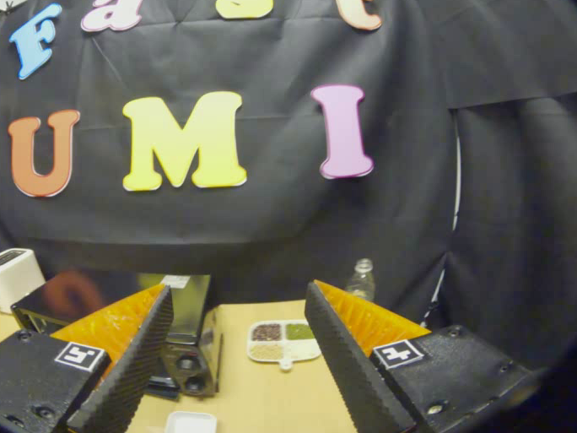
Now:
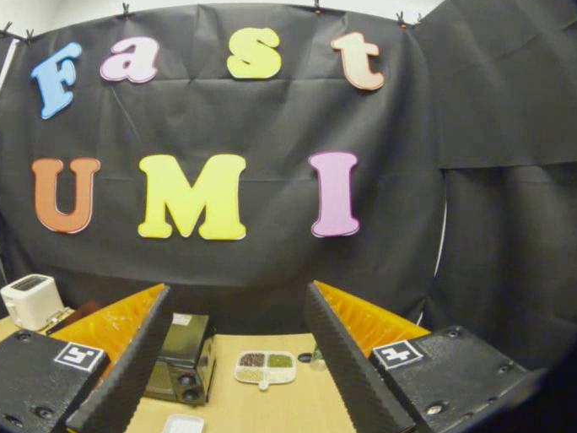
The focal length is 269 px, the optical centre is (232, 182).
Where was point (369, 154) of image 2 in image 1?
[374, 91]
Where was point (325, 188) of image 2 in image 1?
[331, 123]
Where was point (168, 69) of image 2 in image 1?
[152, 15]
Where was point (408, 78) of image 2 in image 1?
[405, 24]
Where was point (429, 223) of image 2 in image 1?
[444, 167]
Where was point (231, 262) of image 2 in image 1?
[231, 214]
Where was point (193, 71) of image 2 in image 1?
[180, 14]
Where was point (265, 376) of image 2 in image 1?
[285, 352]
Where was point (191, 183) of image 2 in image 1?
[182, 125]
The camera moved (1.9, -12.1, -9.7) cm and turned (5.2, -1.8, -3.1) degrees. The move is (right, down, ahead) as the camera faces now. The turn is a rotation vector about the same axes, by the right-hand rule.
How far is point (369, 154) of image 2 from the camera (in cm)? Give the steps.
Match in image 1: (374, 91)
Lens distortion: too large to triangulate
Estimated depth ≈ 79.4 cm
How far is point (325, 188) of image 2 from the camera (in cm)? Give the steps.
Match in image 1: (331, 123)
Lens distortion: too large to triangulate
Estimated depth ≈ 80.3 cm
